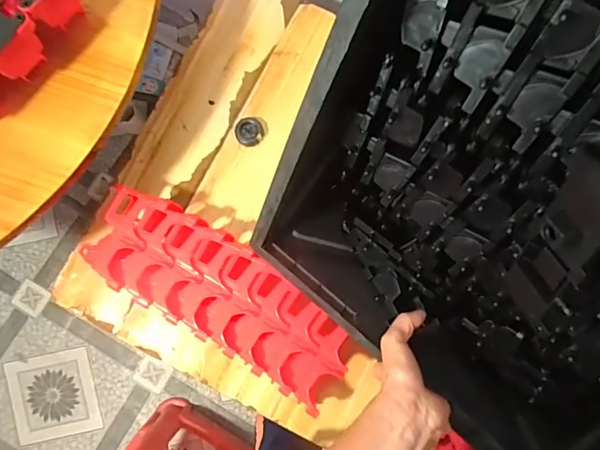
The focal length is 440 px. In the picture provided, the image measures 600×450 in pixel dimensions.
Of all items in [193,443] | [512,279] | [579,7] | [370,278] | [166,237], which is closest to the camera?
[579,7]

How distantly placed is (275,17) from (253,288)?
18.51 inches

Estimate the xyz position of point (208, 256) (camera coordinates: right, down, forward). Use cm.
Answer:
(-13.4, 4.6, 64.7)

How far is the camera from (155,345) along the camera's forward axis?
692 millimetres

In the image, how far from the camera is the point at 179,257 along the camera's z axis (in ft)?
2.119

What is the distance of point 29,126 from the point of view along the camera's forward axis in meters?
0.566

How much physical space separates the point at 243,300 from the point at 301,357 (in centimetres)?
11.5

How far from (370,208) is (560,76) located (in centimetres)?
25.9

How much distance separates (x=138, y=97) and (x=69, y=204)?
0.353 m

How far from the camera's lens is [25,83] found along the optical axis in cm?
56.9

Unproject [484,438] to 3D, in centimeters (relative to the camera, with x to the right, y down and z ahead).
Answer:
(20.0, 23.2, 48.1)

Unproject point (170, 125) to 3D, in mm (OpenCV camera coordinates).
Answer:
(-221, -170, 756)

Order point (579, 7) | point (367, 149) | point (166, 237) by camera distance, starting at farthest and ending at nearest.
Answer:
point (166, 237) > point (367, 149) > point (579, 7)

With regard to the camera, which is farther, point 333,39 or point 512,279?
point 512,279

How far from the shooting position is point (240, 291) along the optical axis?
0.636 meters

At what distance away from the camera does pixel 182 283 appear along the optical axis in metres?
0.642

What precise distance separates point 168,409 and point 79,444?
0.267 m

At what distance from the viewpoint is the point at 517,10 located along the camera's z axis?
29.7 cm

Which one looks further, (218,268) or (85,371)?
(85,371)

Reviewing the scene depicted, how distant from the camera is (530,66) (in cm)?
30.2

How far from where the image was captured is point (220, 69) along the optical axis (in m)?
0.761

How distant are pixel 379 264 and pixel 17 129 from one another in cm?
48.9

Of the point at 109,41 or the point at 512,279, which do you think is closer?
the point at 512,279
